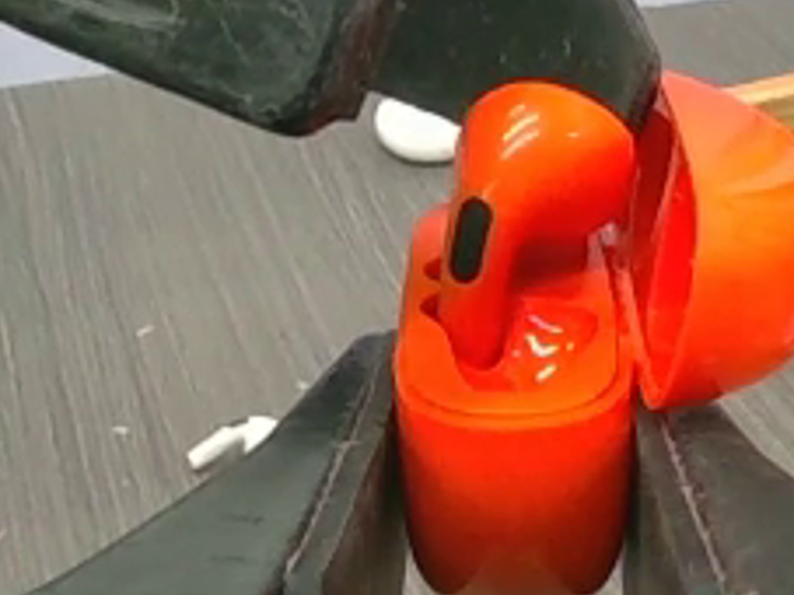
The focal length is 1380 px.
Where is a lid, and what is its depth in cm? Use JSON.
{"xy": [736, 208], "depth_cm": 11.0}
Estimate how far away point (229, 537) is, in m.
0.09
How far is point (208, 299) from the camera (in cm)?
53.7
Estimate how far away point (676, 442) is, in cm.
11.0
